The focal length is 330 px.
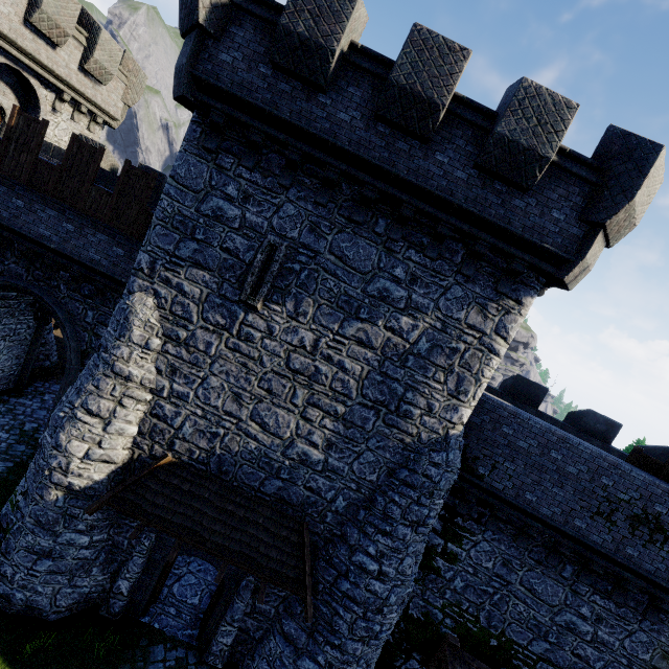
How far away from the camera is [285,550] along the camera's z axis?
8914 mm

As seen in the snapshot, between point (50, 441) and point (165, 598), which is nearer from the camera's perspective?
point (50, 441)

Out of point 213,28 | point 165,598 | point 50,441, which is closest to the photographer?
point 213,28

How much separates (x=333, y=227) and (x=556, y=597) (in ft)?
43.4

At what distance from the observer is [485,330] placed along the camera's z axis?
8562 millimetres

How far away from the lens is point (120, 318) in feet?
28.9

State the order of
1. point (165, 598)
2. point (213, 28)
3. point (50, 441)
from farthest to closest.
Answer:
point (165, 598), point (50, 441), point (213, 28)

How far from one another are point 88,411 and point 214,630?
24.7 ft

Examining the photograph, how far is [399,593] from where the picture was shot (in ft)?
29.2

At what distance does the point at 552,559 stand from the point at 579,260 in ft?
30.0

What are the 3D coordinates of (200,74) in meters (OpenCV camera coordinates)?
(-3.04, -5.89, 7.58)

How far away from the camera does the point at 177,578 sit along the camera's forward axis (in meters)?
11.7

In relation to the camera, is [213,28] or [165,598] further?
[165,598]

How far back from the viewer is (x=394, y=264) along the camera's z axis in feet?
27.7

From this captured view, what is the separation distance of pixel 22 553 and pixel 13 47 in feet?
56.2

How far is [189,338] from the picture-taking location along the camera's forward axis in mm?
8906

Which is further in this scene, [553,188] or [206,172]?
[206,172]

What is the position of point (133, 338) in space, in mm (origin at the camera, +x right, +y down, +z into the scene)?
(-5264, 96, 8750)

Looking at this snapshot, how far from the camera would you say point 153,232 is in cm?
863

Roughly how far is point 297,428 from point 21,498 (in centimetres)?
781

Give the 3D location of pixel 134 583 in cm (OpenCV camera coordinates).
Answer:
(-585, 728, 977)

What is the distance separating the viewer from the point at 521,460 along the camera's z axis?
10.1 meters

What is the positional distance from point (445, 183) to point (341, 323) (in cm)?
411
